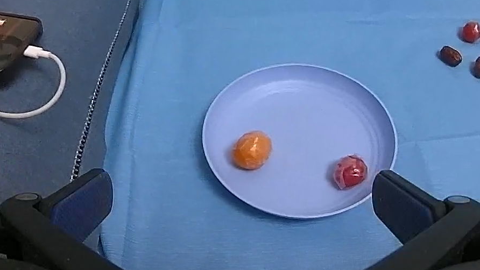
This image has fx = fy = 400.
which is tinier in reality, the orange fruit at (252, 150) or the plate at (317, 116)?
A: the plate B: the orange fruit
=> B
Compared with the blue cloth at (380, 29), is the orange fruit at (252, 150) further right or left in the photo?
A: left B: right
=> A
does moving the blue cloth at (380, 29) to the orange fruit at (252, 150) mean bringing it closer to the camera or farther from the camera?
A: farther B: closer
=> B
On screen, must the plate at (317, 116) move down or up to reach the blue cloth at (380, 29)?
A: up B: down
=> A
camera fixed. does the plate at (317, 116) move left or right to get centred horizontally?
A: left B: right
=> A
